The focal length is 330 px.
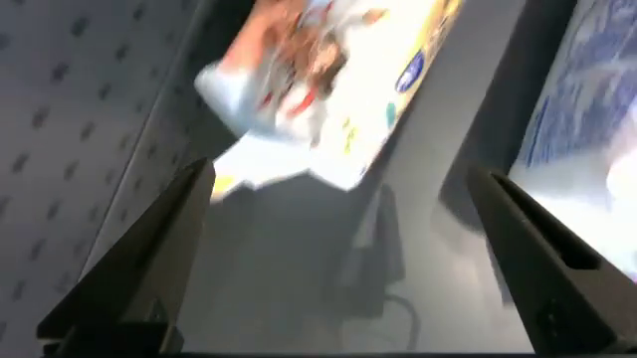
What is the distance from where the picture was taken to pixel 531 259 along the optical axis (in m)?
0.086

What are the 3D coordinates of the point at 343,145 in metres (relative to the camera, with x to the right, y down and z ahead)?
(0.013, -0.017, 0.150)

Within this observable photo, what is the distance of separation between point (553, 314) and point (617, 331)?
0.017m

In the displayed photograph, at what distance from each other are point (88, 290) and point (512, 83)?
0.246 m

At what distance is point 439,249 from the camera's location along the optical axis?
0.211 metres

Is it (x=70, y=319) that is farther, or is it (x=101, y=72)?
(x=101, y=72)

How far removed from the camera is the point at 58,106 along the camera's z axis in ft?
0.581

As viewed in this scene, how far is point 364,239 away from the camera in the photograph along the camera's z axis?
0.224m

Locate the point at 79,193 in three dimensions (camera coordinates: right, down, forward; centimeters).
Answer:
(-14.9, 0.7, 20.6)

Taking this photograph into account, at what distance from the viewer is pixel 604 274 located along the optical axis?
7.4cm

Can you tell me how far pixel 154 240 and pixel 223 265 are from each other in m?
0.174

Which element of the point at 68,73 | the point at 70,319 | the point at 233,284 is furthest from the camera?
the point at 233,284

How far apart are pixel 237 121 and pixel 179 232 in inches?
2.67

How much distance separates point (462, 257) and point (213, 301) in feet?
0.591

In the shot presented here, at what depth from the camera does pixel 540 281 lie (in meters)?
0.083

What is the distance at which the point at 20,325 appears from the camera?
207 mm

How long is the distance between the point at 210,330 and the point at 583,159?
24.9 cm

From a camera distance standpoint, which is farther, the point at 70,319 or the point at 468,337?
the point at 468,337

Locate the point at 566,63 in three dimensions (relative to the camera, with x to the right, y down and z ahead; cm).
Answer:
(13.3, -6.4, 17.3)

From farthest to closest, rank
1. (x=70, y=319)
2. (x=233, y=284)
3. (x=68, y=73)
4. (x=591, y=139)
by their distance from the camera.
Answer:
1. (x=233, y=284)
2. (x=68, y=73)
3. (x=591, y=139)
4. (x=70, y=319)

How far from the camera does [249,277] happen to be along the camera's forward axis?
24.3cm

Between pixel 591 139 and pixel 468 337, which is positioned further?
pixel 468 337

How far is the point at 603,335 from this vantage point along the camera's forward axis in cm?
6.4
